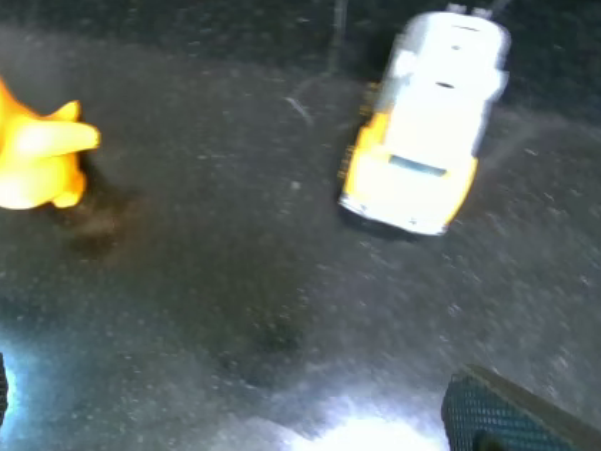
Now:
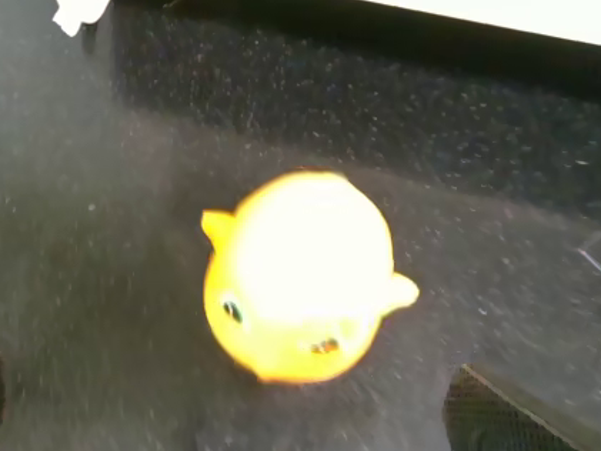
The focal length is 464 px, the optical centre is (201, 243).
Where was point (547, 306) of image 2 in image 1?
[254, 147]
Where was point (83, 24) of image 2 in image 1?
out of view
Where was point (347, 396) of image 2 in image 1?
[89, 235]
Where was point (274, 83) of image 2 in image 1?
out of view
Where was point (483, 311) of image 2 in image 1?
[202, 157]
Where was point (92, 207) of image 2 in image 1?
out of view
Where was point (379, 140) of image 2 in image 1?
[136, 19]
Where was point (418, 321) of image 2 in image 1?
[150, 170]
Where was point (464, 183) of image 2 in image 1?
[203, 50]
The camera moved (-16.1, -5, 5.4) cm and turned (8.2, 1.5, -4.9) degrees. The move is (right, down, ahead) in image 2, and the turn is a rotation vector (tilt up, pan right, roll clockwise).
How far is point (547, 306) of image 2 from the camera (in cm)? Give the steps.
In image 1: (254, 147)
Lens distortion: small
Corrected for the turn = (254, 147) rotated by (-8.2, -1.5, 4.9) degrees = (246, 219)
Disparity in x = 246 - 547 = -301 px
Pixels from centre = 246 - 201 = 45 px
Depth = (focal length * move right - pixels from centre * move ahead) / disparity = (464 * (-16.1) - 45 * 5.4) / (-301) = (-7470.4 - 243) / (-301) = -7713.4 / (-301) = 25.6 cm
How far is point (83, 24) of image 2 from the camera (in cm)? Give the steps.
In image 1: out of view, so can't triangulate
Depth ~ 37.0 cm
